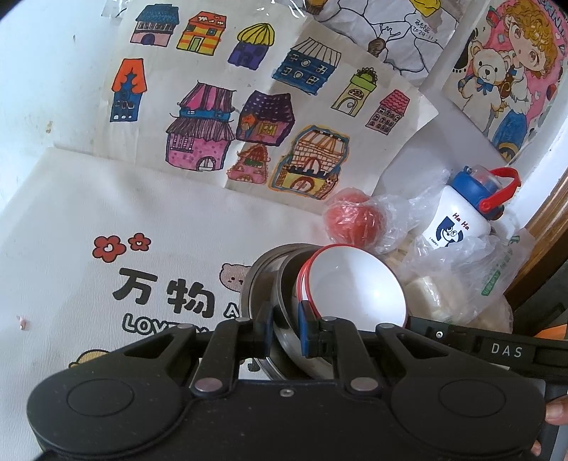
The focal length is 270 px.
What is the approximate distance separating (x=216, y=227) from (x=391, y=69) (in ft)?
0.909

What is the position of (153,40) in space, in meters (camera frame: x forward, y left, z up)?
(0.189, 0.139, 0.213)

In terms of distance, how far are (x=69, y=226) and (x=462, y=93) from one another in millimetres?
498

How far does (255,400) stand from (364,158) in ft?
1.116

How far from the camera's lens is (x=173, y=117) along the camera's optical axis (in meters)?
0.260

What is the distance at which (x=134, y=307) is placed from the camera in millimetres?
179

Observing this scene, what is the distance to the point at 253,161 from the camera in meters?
0.314

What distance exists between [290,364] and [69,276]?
19.1 cm

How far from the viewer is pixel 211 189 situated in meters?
0.321

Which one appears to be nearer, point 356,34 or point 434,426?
point 434,426

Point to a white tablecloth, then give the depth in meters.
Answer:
[89,213], 0.212 meters

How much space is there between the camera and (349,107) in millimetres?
282

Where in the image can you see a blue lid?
(469,188)

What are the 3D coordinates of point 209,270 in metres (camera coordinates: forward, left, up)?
(0.239, 0.071, -0.025)

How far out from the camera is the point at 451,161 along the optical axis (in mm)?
344

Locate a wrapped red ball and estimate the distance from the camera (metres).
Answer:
(355,220), 0.309 metres

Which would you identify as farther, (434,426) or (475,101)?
(475,101)

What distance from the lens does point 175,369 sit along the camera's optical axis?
0.066 metres

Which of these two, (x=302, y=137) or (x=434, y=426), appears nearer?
(x=434, y=426)

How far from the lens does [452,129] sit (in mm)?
306
